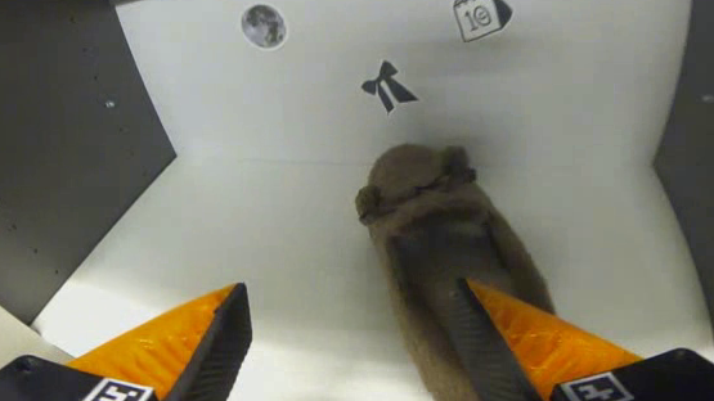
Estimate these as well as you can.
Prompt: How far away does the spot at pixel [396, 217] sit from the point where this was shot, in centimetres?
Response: 23.1 cm.

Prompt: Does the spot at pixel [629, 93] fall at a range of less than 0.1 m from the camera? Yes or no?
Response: No.

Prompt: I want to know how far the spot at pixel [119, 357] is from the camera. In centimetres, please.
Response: 9.3 cm.

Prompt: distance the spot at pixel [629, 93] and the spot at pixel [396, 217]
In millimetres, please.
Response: 225 mm.

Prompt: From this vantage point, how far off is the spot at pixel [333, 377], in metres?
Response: 0.230 m.

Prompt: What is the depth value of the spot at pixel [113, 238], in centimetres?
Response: 34.5 cm.

